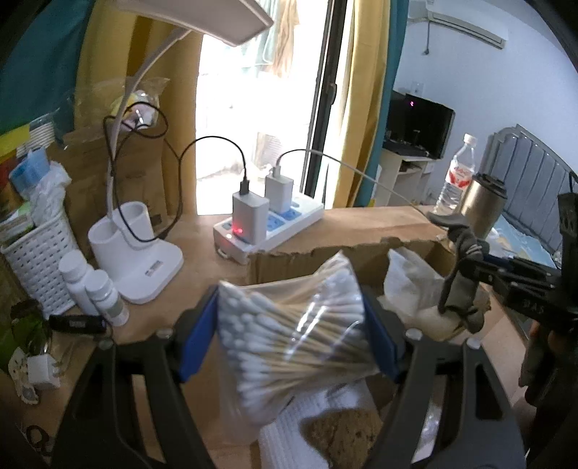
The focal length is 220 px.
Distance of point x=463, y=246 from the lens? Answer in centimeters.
about 17.3 centimeters
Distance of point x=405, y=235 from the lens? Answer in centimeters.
about 38.5 centimeters
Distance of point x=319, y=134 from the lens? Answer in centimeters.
about 111.2 centimeters
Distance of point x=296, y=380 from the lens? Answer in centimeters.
about 8.0 centimeters
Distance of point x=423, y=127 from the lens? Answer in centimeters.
about 138.1 centimeters
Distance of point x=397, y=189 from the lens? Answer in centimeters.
about 131.7 centimeters
